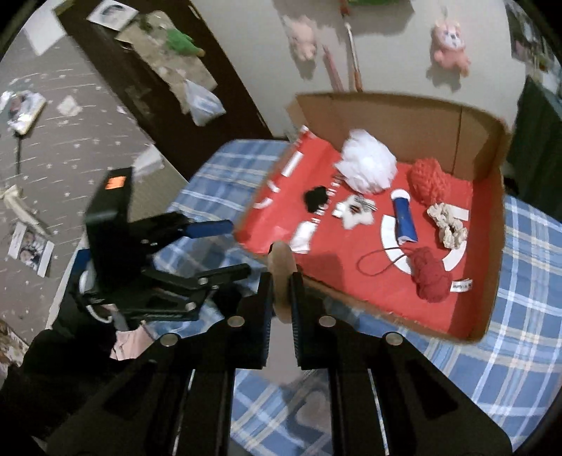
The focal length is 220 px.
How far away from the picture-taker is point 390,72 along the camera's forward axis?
791 millimetres

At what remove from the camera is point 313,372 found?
218 mm

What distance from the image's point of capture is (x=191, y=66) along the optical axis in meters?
1.01

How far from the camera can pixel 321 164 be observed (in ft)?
1.28

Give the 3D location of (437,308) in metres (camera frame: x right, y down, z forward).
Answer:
(0.193, 0.103, 0.198)

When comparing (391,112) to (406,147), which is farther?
(406,147)

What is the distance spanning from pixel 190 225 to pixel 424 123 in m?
0.35

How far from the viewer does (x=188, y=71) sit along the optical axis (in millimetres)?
1016

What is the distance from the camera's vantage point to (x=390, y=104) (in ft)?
0.84

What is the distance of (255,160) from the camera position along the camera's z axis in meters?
0.52

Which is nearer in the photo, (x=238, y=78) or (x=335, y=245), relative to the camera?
(x=335, y=245)

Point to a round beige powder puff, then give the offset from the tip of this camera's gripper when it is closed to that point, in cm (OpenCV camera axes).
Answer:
(281, 270), offset (0.0, -1.0, -1.0)

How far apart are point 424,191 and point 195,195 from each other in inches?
20.46

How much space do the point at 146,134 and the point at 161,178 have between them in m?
0.28

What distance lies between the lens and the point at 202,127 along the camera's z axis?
4.176 feet

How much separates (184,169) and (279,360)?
1.30 m

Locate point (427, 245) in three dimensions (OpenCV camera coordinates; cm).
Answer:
(20.3, 3.0, 24.6)

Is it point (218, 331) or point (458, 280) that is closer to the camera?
point (218, 331)
